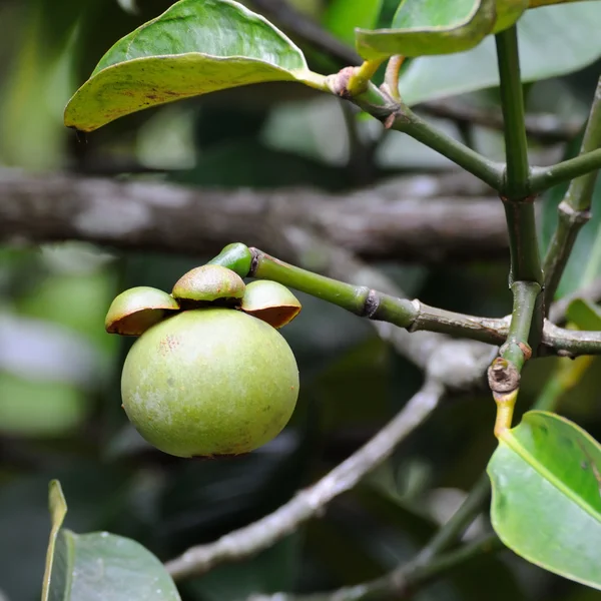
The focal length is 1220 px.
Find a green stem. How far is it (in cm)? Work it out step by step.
Position in the image: (519, 187)
Endpoints: (507, 31), (519, 368)
Span in the image = √((519 − 507)² + (368 − 31)²) = 337 px
True span ≈ 9.7 cm
Depth = focal length × true span / span in the image = 1220 × 9.7 / 337 = 35.1 cm
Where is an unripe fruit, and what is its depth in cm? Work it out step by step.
Position in the image: (209, 384)
Endpoints: (121, 390), (297, 376)
Span in the image = √((297 − 121)² + (390 − 376)²) = 177 px
True span ≈ 5.0 cm
Depth = focal length × true span / span in the image = 1220 × 5.0 / 177 = 34.5 cm
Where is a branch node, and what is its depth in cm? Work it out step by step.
Position in the image: (503, 377)
Endpoints: (499, 357), (506, 393)
Span in the image = √((506 − 499)² + (393 − 357)²) = 37 px
True span ≈ 1.0 cm
Depth = focal length × true span / span in the image = 1220 × 1.0 / 37 = 33.0 cm
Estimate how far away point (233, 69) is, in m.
0.342
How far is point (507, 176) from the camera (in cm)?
35.0
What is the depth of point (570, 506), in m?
0.344
